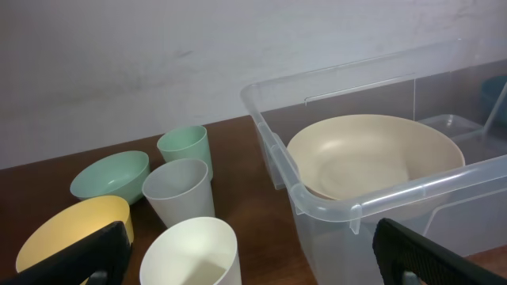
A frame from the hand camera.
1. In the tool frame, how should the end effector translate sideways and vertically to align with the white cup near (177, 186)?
Left by 10.0 centimeters / down by 12.4 centimeters
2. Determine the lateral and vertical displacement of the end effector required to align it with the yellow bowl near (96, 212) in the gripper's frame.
Left by 21.1 centimeters / down by 16.1 centimeters
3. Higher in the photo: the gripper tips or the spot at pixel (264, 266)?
The gripper tips
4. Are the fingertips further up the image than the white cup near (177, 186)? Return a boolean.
False
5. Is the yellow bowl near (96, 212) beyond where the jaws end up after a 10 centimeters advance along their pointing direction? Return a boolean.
True
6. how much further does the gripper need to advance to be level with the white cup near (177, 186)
20.3 centimeters
